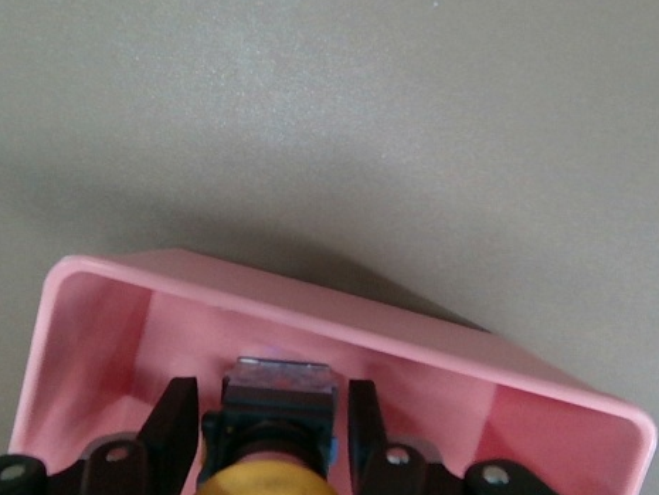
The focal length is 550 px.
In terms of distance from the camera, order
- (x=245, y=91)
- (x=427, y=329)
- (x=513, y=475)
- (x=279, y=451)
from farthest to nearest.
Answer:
(x=245, y=91) → (x=427, y=329) → (x=279, y=451) → (x=513, y=475)

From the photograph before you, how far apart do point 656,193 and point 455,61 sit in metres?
0.086

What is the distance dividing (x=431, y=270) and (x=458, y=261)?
10 millimetres

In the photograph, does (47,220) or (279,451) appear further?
(47,220)

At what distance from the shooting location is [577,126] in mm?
191

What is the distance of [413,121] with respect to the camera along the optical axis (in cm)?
18.9

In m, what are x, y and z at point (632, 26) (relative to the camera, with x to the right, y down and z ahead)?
(0.105, -0.076, 0.186)

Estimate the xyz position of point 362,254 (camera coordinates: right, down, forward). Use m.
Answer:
(0.011, 0.002, 0.196)

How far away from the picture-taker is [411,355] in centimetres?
13.1

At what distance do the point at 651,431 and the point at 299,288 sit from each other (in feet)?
0.325

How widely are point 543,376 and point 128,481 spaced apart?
0.099 meters

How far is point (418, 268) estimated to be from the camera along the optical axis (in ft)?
0.648

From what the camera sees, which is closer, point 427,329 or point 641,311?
point 427,329

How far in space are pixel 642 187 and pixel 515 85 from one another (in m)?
0.059

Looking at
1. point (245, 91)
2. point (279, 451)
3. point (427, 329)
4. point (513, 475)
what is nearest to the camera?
point (513, 475)

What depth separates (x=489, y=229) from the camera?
0.196 meters

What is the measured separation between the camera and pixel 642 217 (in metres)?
0.198

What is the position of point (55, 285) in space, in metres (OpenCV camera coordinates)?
(-0.060, 0.008, 0.118)

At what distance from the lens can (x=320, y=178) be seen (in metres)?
0.191

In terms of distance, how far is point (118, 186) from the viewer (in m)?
0.189

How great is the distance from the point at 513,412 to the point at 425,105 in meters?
0.107

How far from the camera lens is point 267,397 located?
0.537 feet
